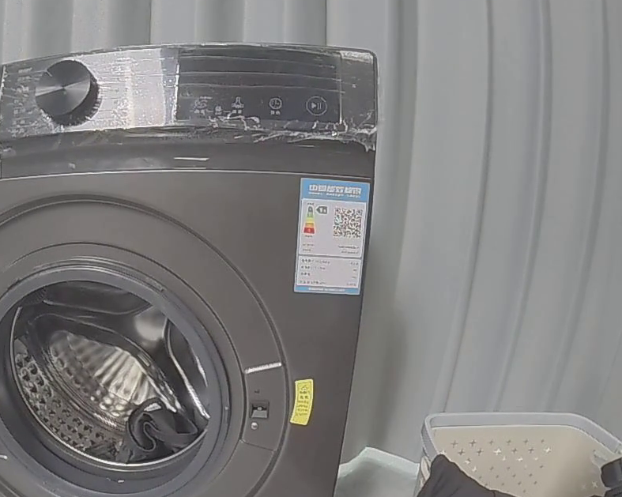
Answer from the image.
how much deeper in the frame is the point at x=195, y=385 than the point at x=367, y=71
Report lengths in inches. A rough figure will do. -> 3
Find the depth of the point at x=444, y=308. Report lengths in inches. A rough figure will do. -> 41
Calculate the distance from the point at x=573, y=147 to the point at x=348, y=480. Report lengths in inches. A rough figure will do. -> 43
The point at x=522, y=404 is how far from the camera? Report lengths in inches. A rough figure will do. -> 44
